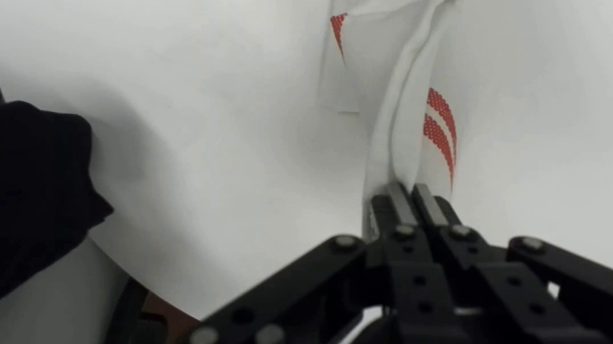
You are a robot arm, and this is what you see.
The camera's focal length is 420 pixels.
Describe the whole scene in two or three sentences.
A black gripper reaches in from the bottom of the view toward a white cloth with red stripes. The cloth lies over a plain white surface with a curved edge. A dark, soft-looking object is at the left, and a bit of brown shows below the surface's edge.

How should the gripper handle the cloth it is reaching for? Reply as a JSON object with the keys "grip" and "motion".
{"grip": "pinch the fabric gently but firmly between the fingers", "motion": "move slowly so the cloth does not slip or snag"}

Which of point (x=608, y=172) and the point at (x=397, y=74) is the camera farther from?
point (x=608, y=172)

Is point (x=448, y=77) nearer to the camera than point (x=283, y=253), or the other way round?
point (x=448, y=77)

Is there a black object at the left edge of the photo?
Yes, there is.

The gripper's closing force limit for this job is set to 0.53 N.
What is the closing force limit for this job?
0.53 N

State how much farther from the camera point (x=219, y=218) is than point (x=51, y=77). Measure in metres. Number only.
0.080

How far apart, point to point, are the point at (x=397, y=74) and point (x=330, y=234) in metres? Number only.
0.417

